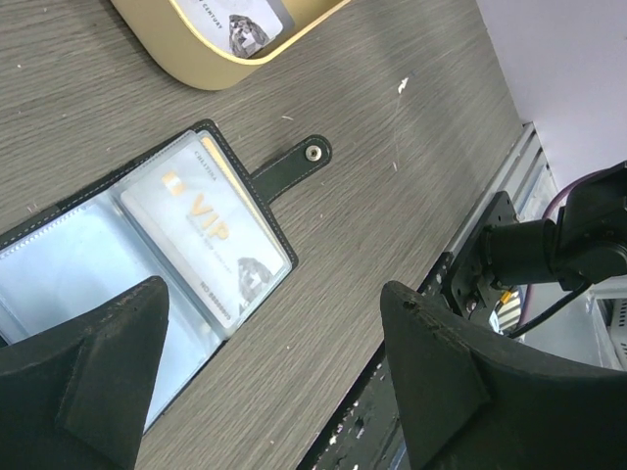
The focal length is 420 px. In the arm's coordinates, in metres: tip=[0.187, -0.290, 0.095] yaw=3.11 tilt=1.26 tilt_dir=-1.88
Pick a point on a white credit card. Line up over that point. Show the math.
White credit card: pixel (186, 200)
Where the gripper would land: (175, 307)
Error right in the image ≈ -0.002 m
Error up in the image ≈ 0.052 m
Image right, in the arm's axes = (cos(yaw), sin(yaw)) = (cos(3.11), sin(3.11)) = (-1.000, 0.032)
Image up, in the arm's axes = (-sin(yaw), cos(yaw)) = (-0.032, -1.000)
Move = error right × image right + error up × image up = -0.002 × (-1.000, 0.032) + 0.052 × (-0.032, -1.000) = (0.000, -0.052) m
New position = tip + move = (0.187, -0.290) + (0.000, -0.052) = (0.187, -0.342) m
Distance to move = √(0.000² + (-0.052)²) = 0.052 m
Already lined up (within 0.02 m)? 0.052 ≥ 0.02, so no
